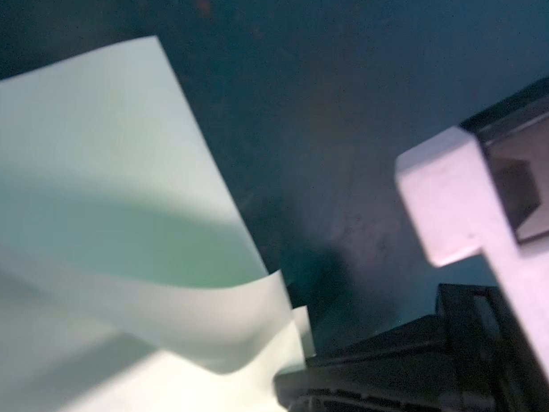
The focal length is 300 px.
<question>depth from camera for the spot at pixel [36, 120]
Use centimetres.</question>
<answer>That's 9.3 cm.</answer>
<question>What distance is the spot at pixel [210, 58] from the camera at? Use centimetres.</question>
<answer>11.2 cm, roughly.</answer>
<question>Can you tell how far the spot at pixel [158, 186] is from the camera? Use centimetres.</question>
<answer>About 10.9 cm.</answer>
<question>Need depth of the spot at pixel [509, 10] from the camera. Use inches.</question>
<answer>The spot at pixel [509, 10] sits about 8.0 in away.</answer>
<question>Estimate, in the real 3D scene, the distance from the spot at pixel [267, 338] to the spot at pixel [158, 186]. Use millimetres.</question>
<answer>It's about 79 mm.</answer>
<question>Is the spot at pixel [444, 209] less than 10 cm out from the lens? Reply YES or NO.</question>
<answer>YES</answer>
